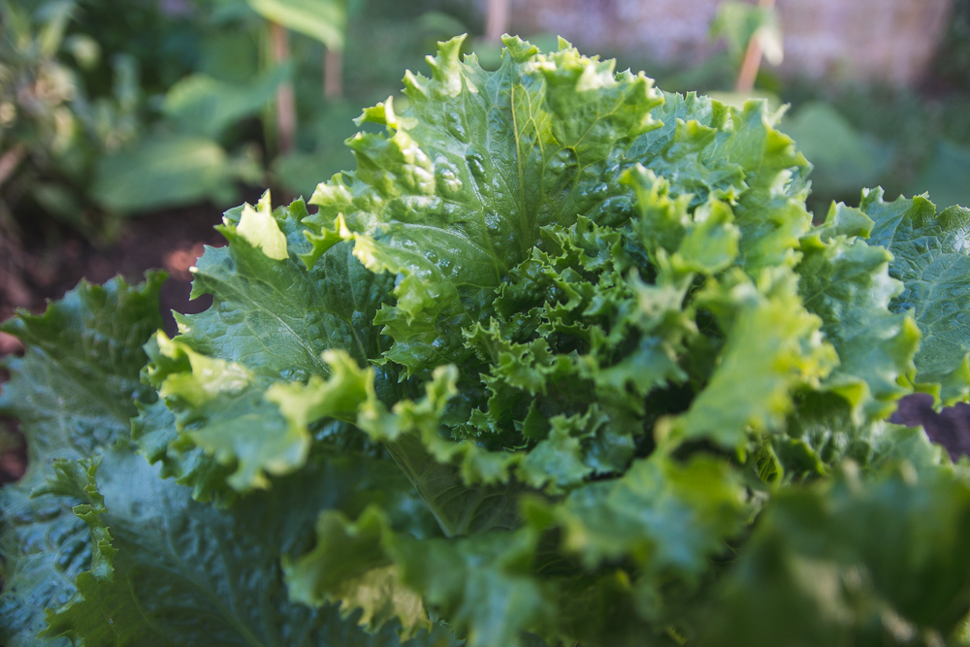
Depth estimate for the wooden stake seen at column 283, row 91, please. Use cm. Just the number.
84.6

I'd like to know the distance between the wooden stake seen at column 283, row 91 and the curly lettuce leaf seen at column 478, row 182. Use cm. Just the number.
55.4

